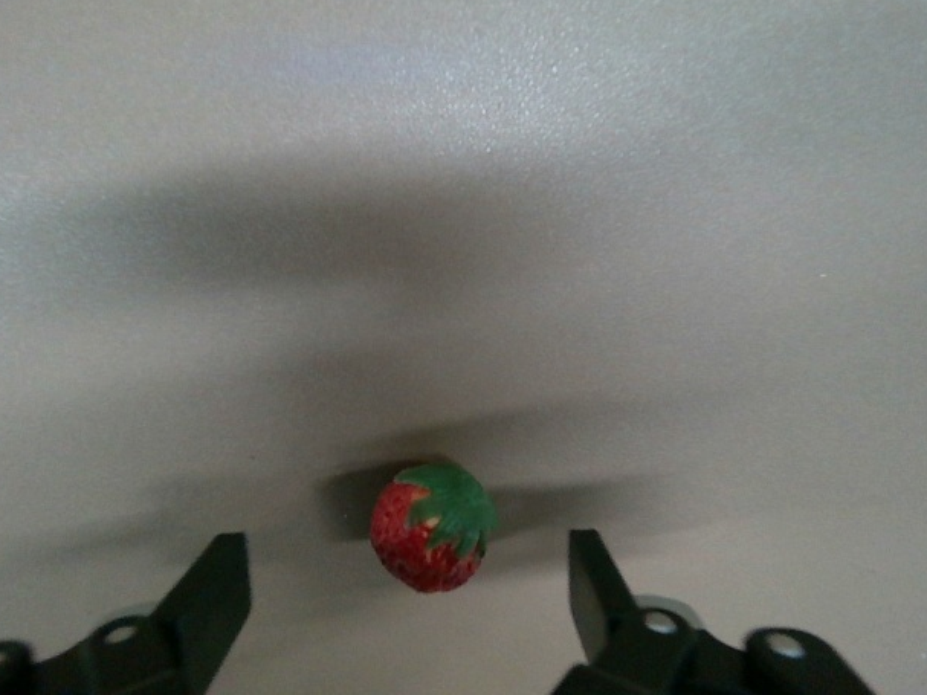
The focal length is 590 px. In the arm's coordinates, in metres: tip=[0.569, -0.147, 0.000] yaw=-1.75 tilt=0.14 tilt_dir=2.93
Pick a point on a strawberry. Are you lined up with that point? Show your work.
Strawberry: pixel (432, 523)
Where the gripper would land: (409, 545)
Gap right in the image ≈ 0.007 m
Gap up in the image ≈ 0.019 m
Image right, in the arm's axes = (cos(yaw), sin(yaw)) = (cos(-1.75), sin(-1.75)) = (-0.178, -0.984)
Image up, in the arm's axes = (-sin(yaw), cos(yaw)) = (0.984, -0.178)
Move = gap right * image right + gap up * image up = 0.007 * (-0.178, -0.984) + 0.019 * (0.984, -0.178) = (0.017, -0.010) m
Goal = tip + move = (0.569, -0.147) + (0.017, -0.010) = (0.586, -0.157) m
Distance to move = sqrt(0.017^2 + (-0.010)^2) = 0.01972 m
Lined up (within 0.02 m)? 0.01972 < 0.02, so yes
